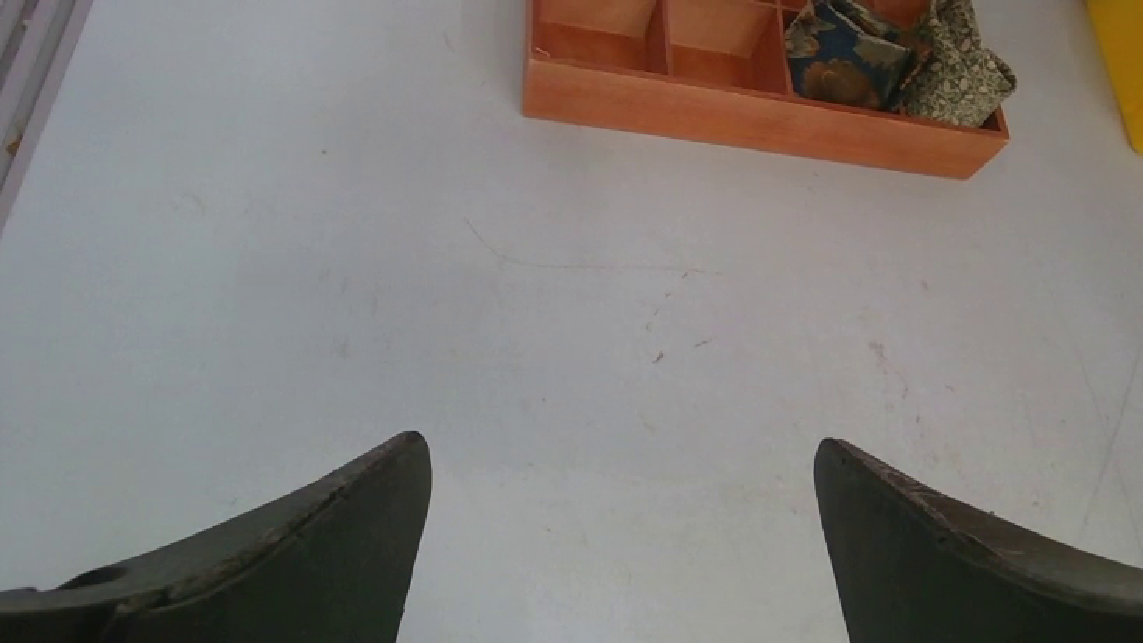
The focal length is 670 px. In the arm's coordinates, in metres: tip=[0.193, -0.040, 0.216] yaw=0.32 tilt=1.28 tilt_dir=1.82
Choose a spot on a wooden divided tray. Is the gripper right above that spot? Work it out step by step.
Wooden divided tray: pixel (620, 45)
Spot straight below the gripper: (530, 565)
Error right in the picture ≈ 0.044 m
Error up in the picture ≈ 0.362 m
Picture right, in the arm's axes = (cos(yaw), sin(yaw)) = (cos(0.32), sin(0.32)) = (0.949, 0.315)
Picture up, in the arm's axes = (-sin(yaw), cos(yaw)) = (-0.315, 0.949)
Move = error right × picture right + error up × picture up = 0.044 × (0.949, 0.315) + 0.362 × (-0.315, 0.949) = (-0.072, 0.357) m
Target = tip + move = (0.193, -0.040) + (-0.072, 0.357) = (0.121, 0.317) m
Length of the move = √((-0.072)² + 0.357²) = 0.364 m
Lined up (within 0.02 m)? 0.364 ≥ 0.02, so no
